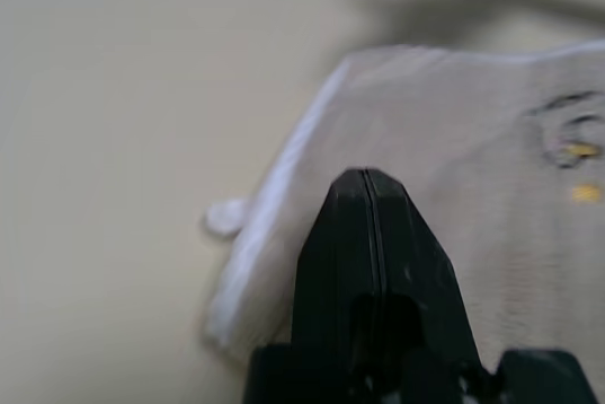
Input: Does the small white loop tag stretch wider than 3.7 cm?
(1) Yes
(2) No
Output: 2
